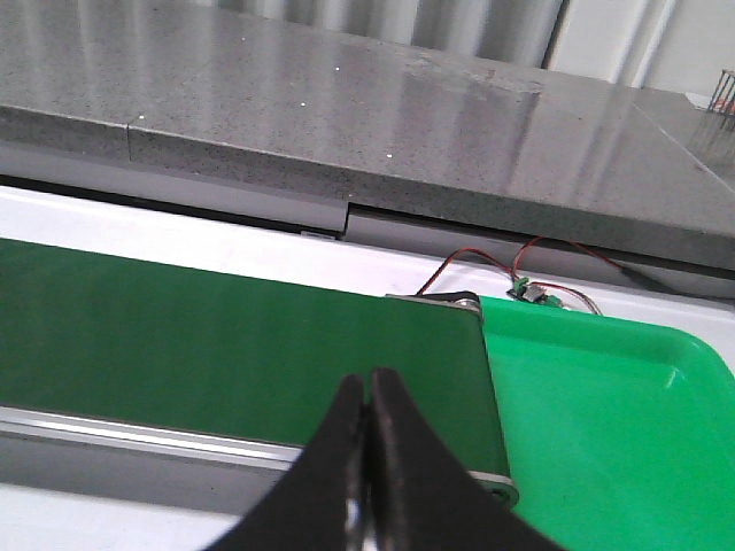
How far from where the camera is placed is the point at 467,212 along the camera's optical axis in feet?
1.949

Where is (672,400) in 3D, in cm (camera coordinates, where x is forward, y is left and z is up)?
(49.5, -26.8, -12.0)

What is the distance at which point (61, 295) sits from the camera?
38.2 centimetres

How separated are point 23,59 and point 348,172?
16.83 inches

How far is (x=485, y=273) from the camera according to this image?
62.1 cm

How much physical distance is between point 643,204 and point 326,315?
403 mm

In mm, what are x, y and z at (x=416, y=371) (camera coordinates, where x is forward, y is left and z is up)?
(379, -35, -73)

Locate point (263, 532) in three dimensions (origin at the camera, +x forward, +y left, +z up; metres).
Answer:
(0.063, 0.011, -0.030)

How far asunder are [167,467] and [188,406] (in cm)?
3.6

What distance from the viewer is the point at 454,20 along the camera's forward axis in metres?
1.087

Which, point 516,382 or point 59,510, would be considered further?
point 516,382

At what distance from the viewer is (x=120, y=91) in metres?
0.641

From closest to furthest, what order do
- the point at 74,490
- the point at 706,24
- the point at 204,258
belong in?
the point at 74,490
the point at 204,258
the point at 706,24

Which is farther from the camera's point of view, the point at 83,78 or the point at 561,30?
the point at 561,30

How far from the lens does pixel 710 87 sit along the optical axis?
113.2 centimetres

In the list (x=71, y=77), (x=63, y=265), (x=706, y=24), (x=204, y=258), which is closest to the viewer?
(x=63, y=265)

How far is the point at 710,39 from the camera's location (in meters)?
1.082

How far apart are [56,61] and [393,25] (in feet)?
2.047

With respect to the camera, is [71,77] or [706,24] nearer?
[71,77]

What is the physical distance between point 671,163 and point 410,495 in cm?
80.9

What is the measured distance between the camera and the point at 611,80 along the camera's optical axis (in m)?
1.129

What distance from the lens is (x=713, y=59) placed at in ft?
3.614

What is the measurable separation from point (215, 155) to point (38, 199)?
0.659ft
